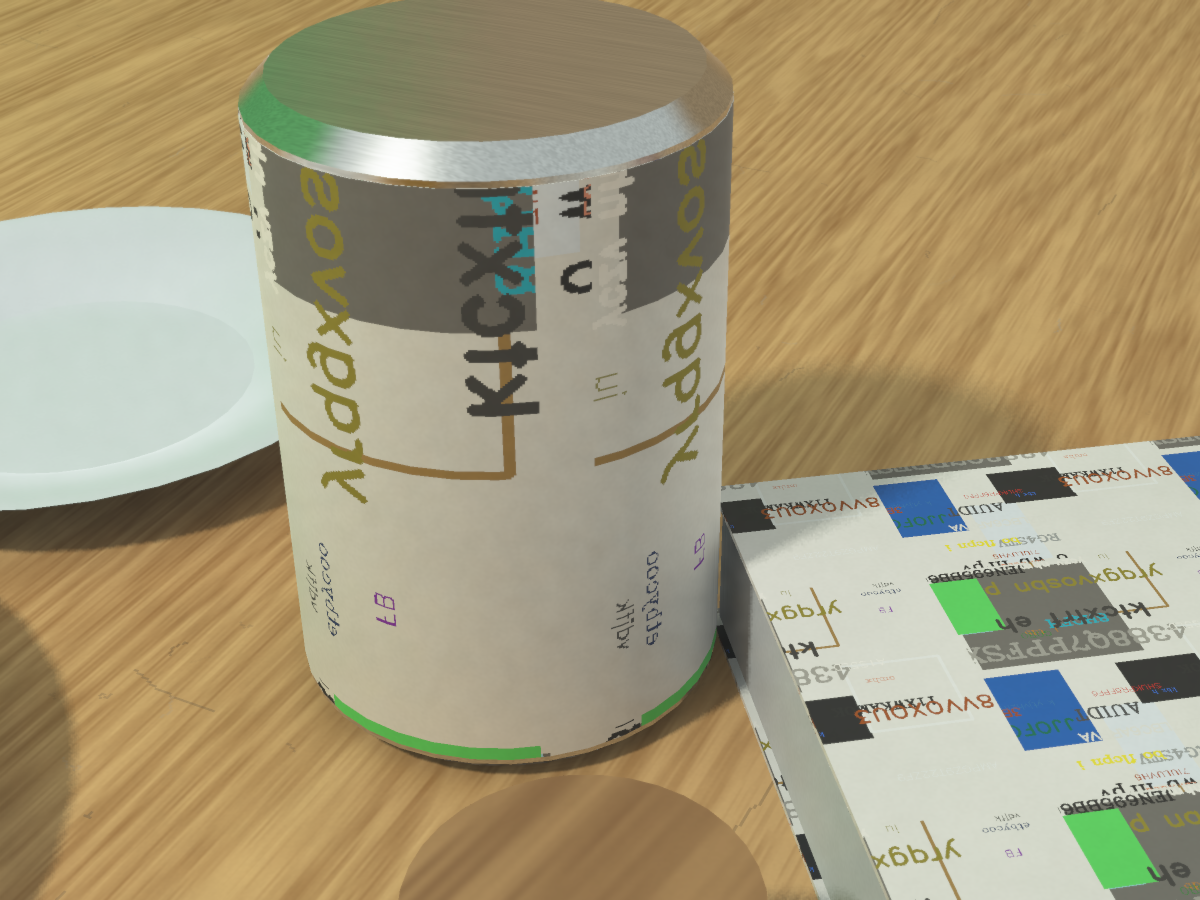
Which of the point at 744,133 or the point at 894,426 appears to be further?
the point at 744,133

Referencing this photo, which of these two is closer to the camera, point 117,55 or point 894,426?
point 894,426

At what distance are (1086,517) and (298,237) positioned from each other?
0.14 meters

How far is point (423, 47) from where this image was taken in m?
0.26

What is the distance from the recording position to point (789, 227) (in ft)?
1.54

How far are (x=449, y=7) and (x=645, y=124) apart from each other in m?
0.06

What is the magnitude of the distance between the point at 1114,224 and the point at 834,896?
268mm

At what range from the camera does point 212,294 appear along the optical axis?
0.42m

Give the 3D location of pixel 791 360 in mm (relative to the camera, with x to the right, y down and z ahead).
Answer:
(45, -21, 406)

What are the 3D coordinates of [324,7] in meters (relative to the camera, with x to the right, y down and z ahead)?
(-0.102, -0.163, 0.639)

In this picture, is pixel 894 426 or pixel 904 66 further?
pixel 904 66

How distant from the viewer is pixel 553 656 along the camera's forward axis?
272 millimetres

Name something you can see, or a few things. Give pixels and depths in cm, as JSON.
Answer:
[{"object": "can", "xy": [497, 363], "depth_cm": 24.4}]

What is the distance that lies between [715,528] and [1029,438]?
113 millimetres

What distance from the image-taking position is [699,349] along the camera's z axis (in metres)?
0.26

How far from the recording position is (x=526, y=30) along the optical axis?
0.885 feet

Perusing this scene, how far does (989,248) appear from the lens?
457mm

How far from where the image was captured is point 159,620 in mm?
323
